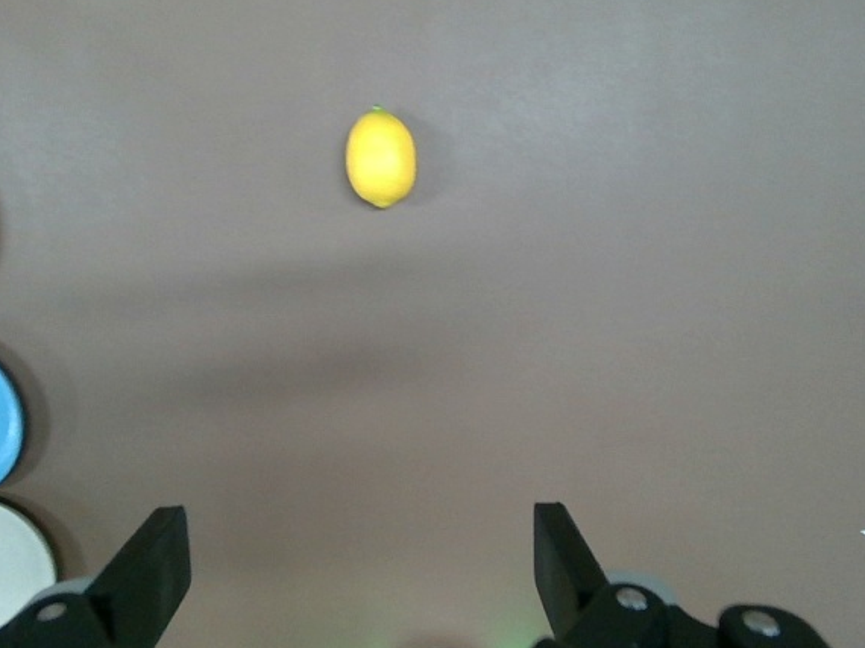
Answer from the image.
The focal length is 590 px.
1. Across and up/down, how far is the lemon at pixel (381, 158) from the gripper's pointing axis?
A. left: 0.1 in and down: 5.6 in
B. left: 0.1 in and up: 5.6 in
B
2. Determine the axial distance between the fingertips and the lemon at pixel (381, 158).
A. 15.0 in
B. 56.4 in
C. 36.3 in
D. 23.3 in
A
